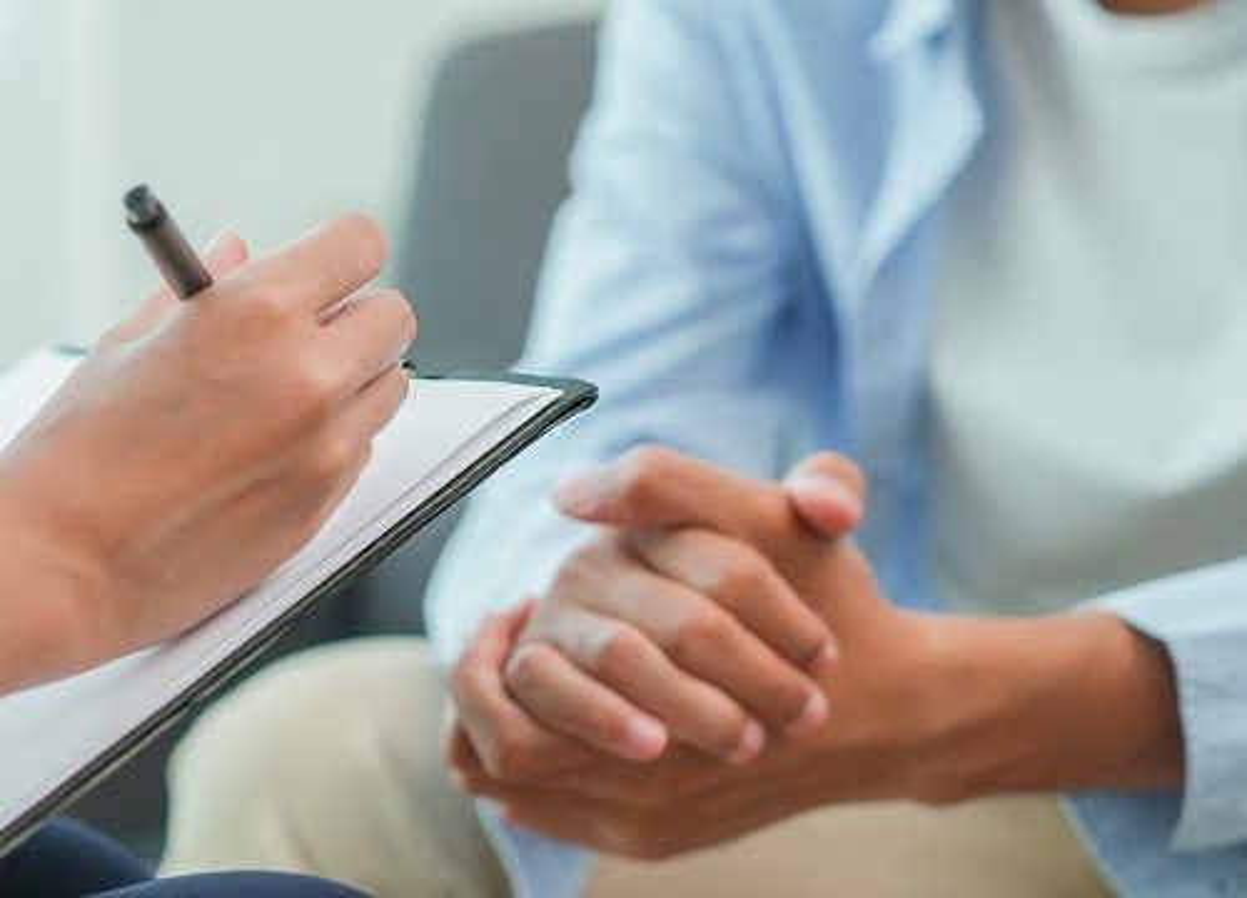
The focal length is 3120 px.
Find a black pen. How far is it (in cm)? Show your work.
Position in the image: (165, 243)
Opposite edges: (130, 190), (200, 293)
Size in pixels = √((200 − 130)² + (293 − 190)²) = 125 px
Physical size ≈ 3.8 cm
Distance from the camera = focal length × physical size / size in pixels = 3120 × 3.8 / 125 = 94.8 cm
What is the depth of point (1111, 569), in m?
1.387
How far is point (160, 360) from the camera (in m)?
0.965
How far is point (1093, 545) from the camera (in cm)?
137.9
